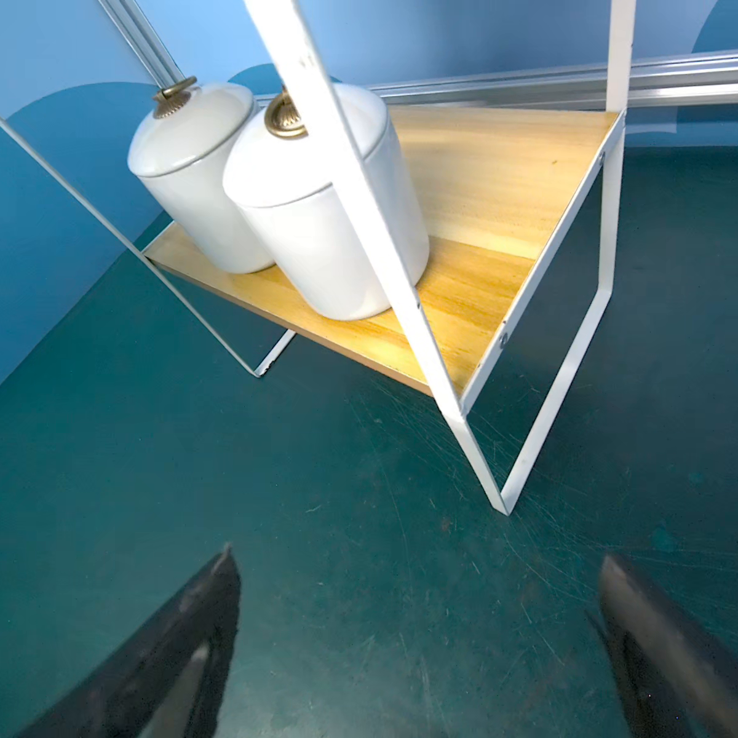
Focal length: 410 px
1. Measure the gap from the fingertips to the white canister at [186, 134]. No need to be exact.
22 centimetres
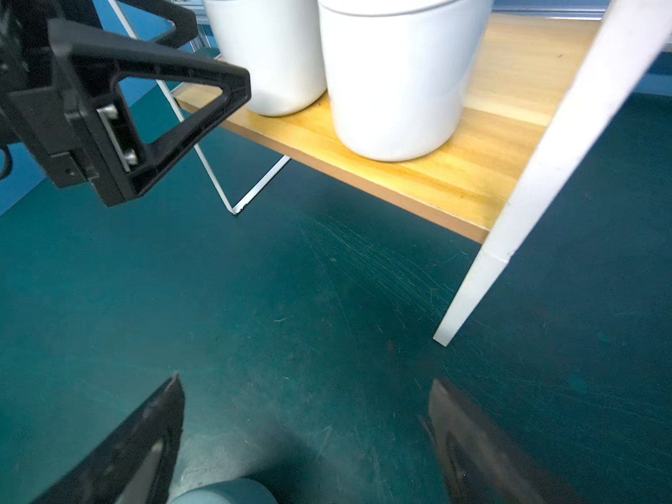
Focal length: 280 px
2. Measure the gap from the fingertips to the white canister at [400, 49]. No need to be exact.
13 centimetres
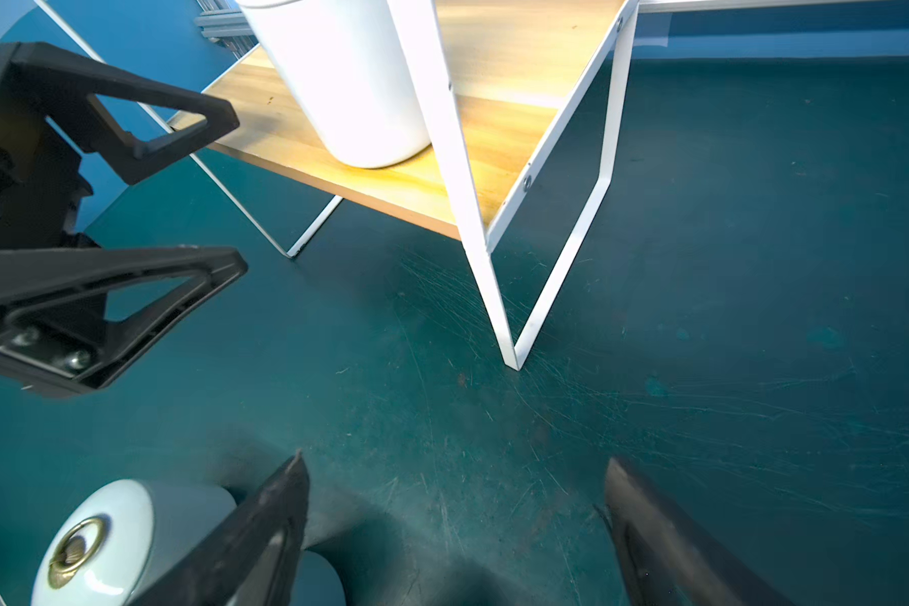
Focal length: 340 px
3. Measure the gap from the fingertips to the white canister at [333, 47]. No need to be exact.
15 centimetres
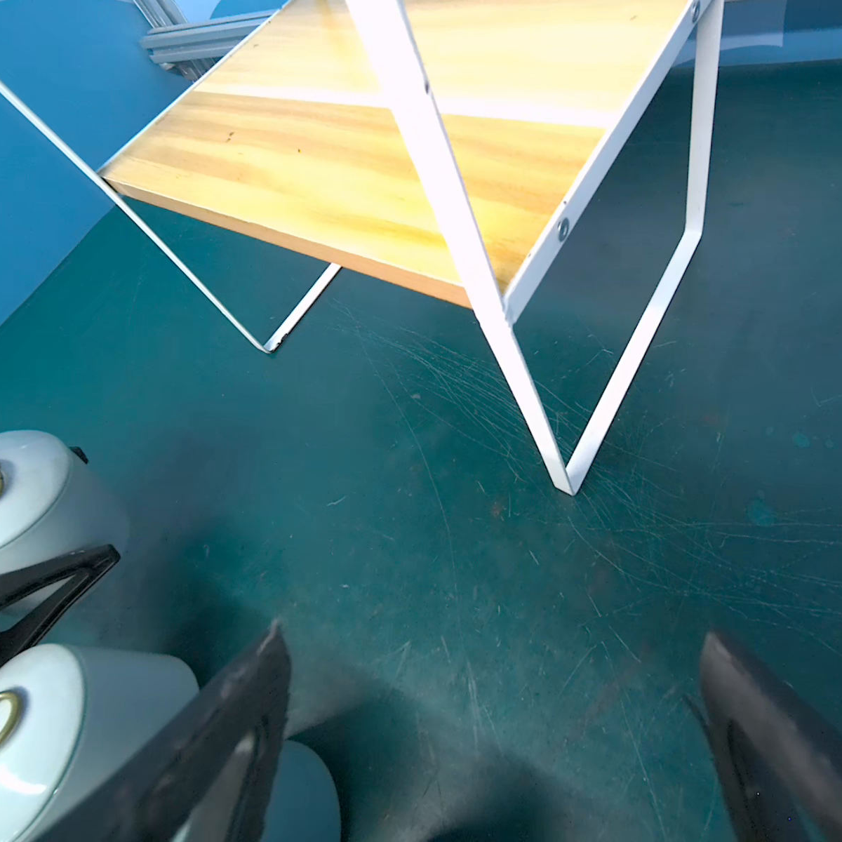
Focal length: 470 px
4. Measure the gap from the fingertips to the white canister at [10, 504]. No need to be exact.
27 centimetres
